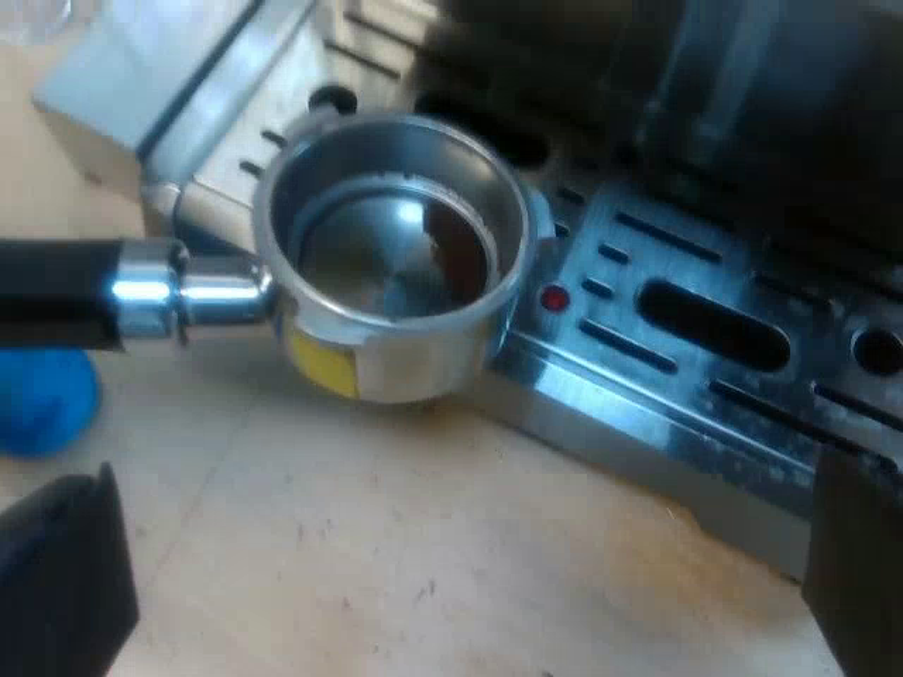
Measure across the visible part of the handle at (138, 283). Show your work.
Physical size ≈ 2.3 cm
Endpoints: (138, 240), (138, 339)
Size in pixels = 339 − 240 = 99 px
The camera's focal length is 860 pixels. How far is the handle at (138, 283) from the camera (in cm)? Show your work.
Depth = focal length × physical size / size in pixels = 860 × 2.3 / 99 = 20.0 cm
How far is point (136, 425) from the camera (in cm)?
34.3
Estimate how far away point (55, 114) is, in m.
0.340
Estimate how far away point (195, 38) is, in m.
0.350
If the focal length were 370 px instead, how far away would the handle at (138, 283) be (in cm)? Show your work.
Depth = focal length × physical size / size in pixels = 370 × 2.3 / 99 = 8.6 cm
